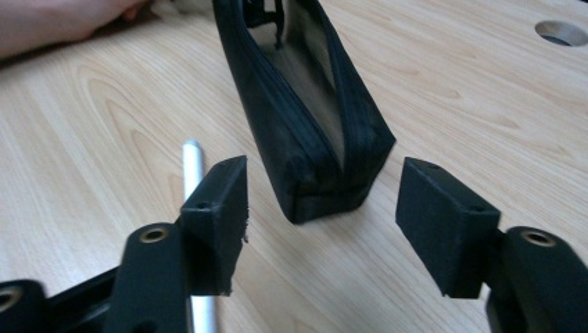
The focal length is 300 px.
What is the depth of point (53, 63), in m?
0.295
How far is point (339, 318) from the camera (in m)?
0.159
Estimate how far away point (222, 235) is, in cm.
7.3
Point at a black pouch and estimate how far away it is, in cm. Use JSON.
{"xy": [325, 140], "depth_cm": 14.4}
